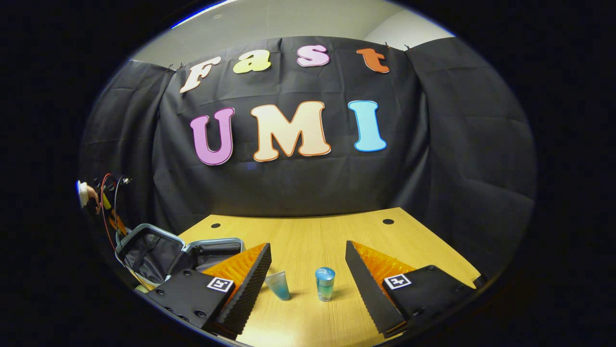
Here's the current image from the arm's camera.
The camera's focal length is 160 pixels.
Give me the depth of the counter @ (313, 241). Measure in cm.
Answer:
~57.1cm
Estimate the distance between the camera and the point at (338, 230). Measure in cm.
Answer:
~63.7cm
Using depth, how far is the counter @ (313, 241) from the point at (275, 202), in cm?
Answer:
~31.0cm
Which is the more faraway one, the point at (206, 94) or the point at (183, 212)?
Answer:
the point at (183, 212)
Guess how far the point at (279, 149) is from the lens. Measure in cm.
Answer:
~72.2cm
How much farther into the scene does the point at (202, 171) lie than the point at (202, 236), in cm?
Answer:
~16.9cm
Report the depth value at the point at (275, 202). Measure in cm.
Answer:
~76.7cm
